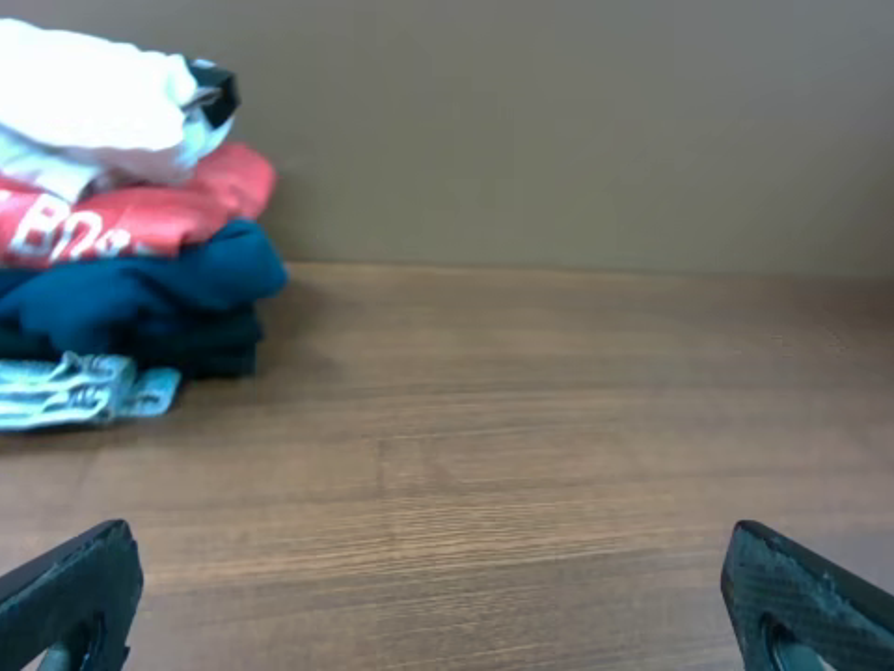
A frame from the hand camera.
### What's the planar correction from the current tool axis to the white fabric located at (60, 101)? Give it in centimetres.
Left by 20.7 centimetres; up by 4.4 centimetres

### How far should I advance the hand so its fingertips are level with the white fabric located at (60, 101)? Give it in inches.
11.0 inches

